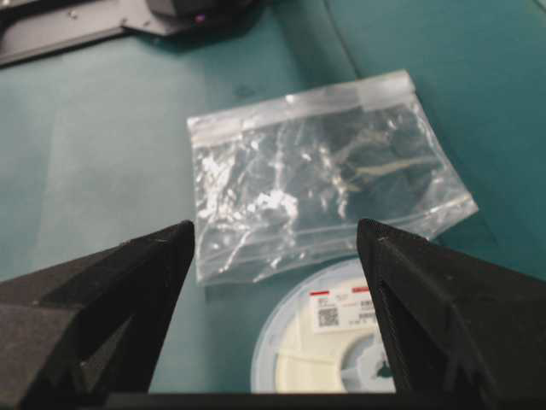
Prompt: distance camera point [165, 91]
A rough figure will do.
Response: Looks like 0.61m.

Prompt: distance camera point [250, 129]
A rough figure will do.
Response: Looks like 0.55m.

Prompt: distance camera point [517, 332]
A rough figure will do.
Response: Looks like 0.07m.

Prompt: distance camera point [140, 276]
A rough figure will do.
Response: Looks like 0.12m.

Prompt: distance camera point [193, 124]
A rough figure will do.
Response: Looks like 0.57m.

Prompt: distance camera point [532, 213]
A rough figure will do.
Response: Looks like 0.43m.

